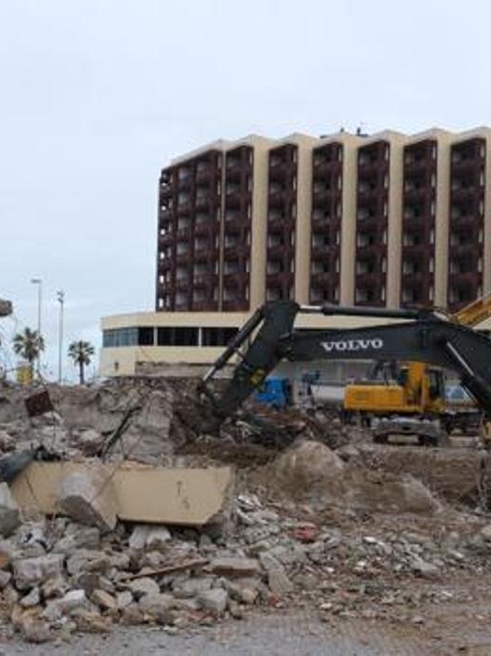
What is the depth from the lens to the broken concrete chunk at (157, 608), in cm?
806.2
